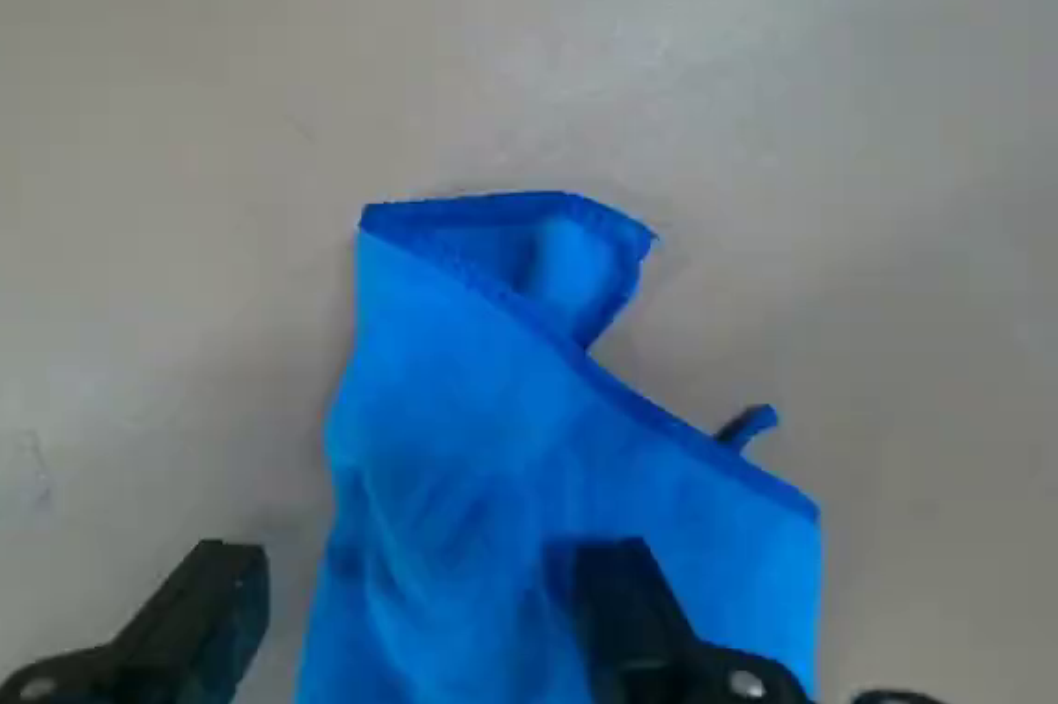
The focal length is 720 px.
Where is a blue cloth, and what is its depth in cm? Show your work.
Position in the image: (541, 490)
Opposite edges: (332, 479), (779, 479)
Apparent size = 779 - 332 = 447 px
Actual size: about 10.4 cm
Depth = focal length * actual size / apparent size = 720 * 10.4 / 447 = 16.8 cm
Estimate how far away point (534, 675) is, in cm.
15.3
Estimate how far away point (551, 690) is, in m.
0.153
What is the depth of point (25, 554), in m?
0.205
